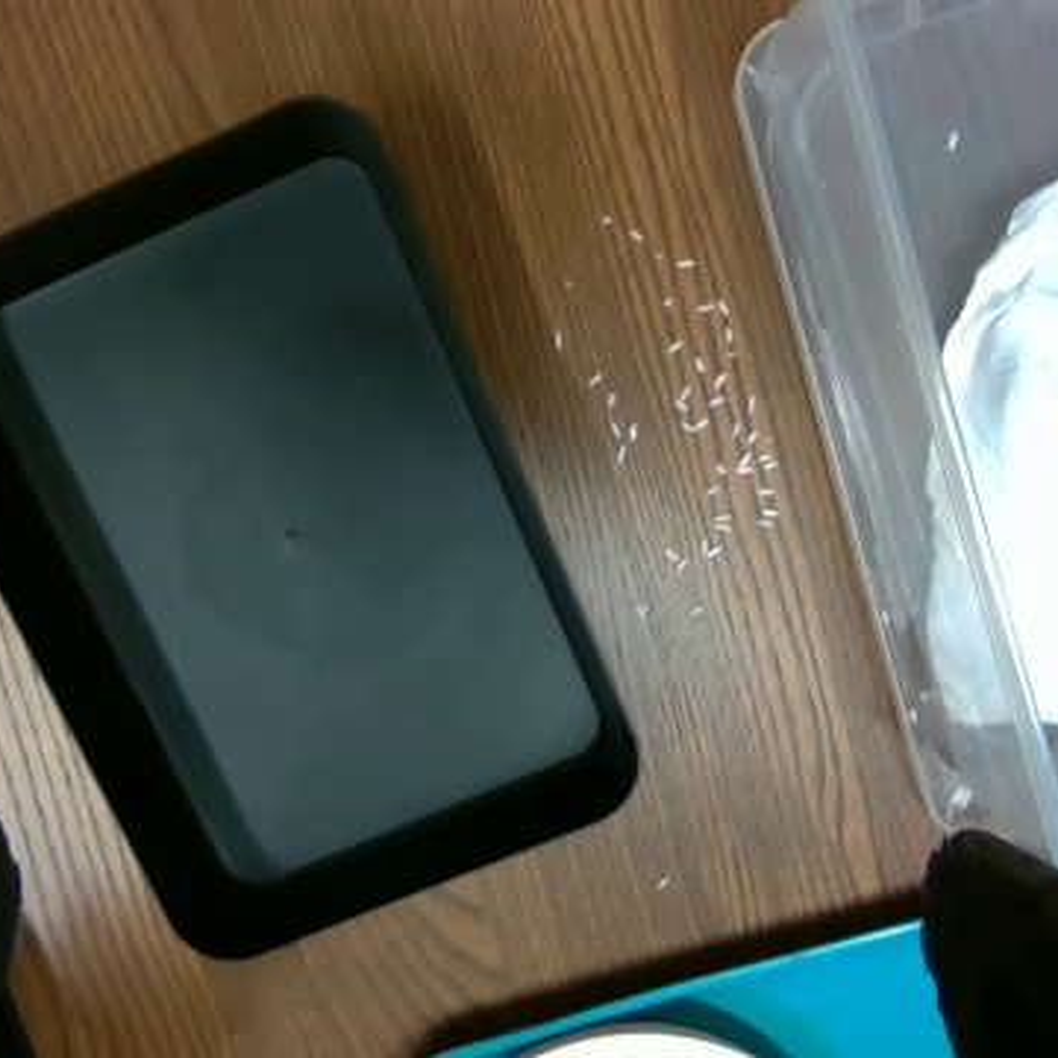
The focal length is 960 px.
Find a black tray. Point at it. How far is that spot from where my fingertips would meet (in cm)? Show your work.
Where the fingertips would meet: pixel (467, 871), depth ≈ 9.5 cm
Black tray: pixel (183, 368), depth ≈ 36.4 cm
Ahead = object depth − fingertip depth = 36.4 − 9.5 = 26.9 cm
Right of the fingertips ≈ -11.1 cm
Down from the fingertips ≈ -9.6 cm
Straight-line distance = √(ahead² + right² + down²) = √(26.9² + (-11.1)² + (-9.6)²) = 30.6 cm
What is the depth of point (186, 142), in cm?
35.3
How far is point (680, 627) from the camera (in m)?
0.38
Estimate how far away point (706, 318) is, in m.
0.36
